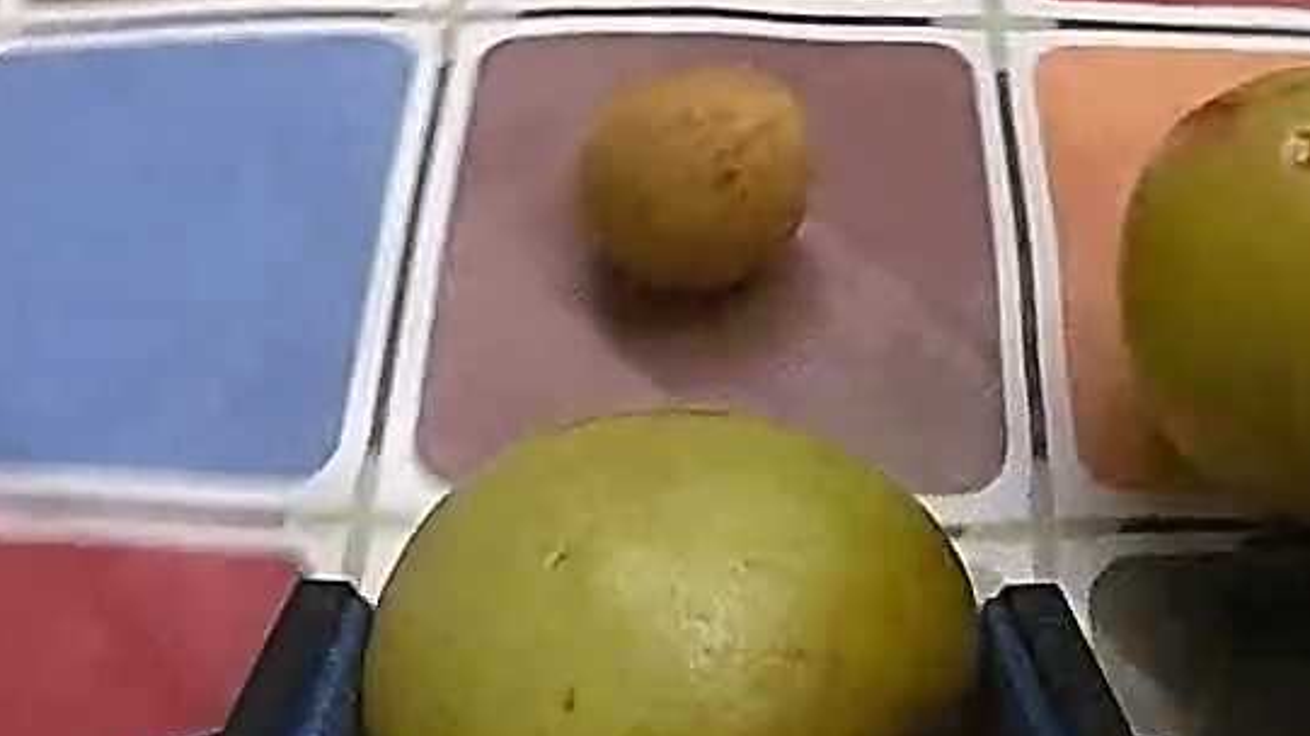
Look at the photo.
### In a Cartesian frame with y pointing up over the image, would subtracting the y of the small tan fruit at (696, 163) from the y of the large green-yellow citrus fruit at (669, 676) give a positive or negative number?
negative

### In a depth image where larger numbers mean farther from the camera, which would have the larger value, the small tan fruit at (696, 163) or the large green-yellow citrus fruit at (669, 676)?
the small tan fruit

